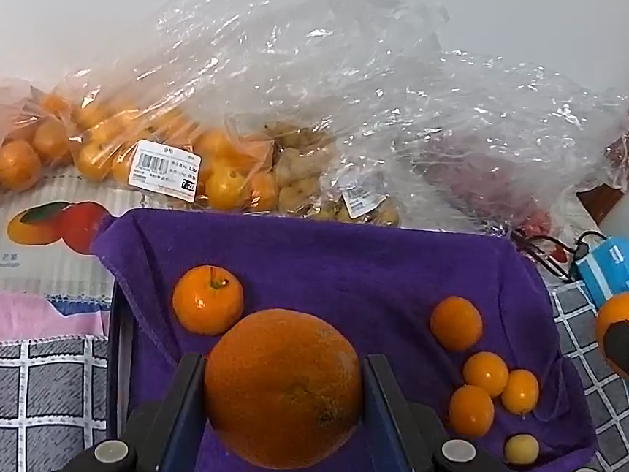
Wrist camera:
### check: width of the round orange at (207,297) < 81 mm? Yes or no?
Yes.

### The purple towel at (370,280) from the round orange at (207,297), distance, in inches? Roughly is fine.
~5 in.

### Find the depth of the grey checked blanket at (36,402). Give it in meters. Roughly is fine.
~0.22 m.

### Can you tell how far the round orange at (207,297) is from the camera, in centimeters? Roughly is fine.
~26 cm.

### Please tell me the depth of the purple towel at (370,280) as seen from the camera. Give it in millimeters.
~340 mm.

